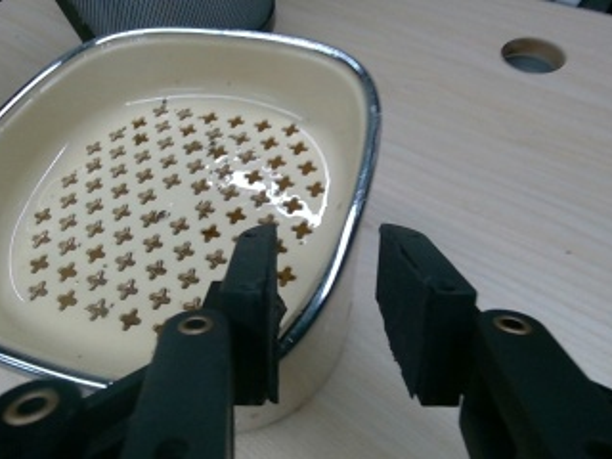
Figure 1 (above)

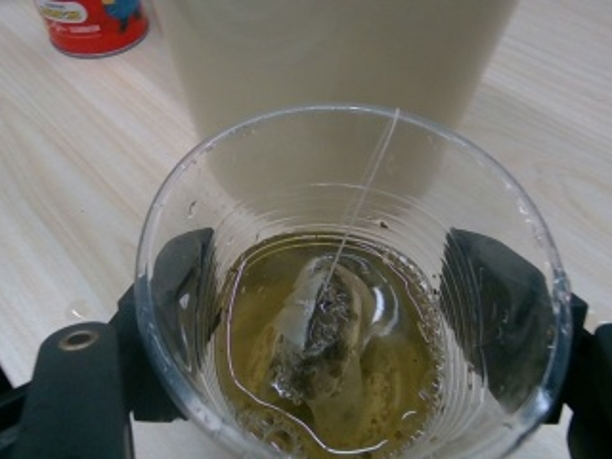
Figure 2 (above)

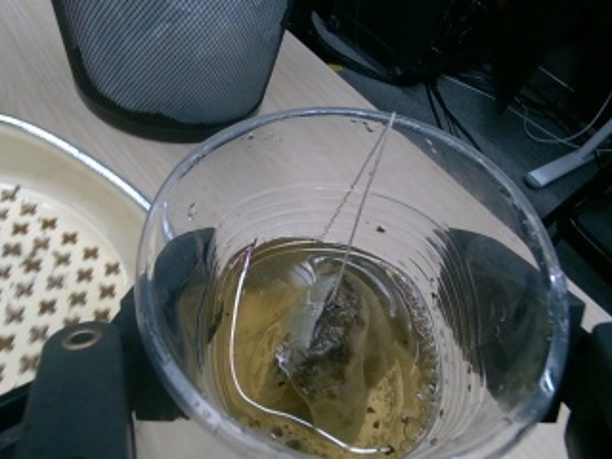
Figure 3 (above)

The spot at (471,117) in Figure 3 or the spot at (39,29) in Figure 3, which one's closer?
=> the spot at (39,29) in Figure 3
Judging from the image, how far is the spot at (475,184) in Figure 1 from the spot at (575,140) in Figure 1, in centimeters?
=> 8.3 centimetres
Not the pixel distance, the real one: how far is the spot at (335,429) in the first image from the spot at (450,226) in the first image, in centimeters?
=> 13.8 centimetres
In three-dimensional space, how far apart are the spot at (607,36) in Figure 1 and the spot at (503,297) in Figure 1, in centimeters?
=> 27.2 centimetres
